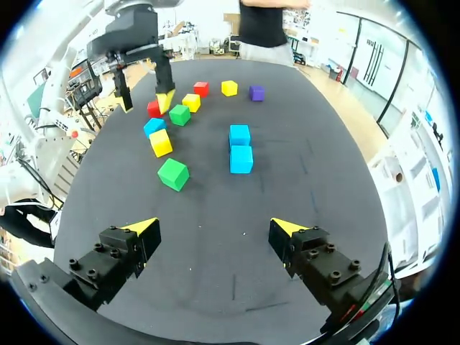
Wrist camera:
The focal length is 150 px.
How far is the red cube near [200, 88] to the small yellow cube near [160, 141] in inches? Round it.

approximately 8 in

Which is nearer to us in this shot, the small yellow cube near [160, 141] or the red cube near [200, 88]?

the small yellow cube

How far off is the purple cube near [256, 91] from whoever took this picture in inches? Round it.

approximately 13 in

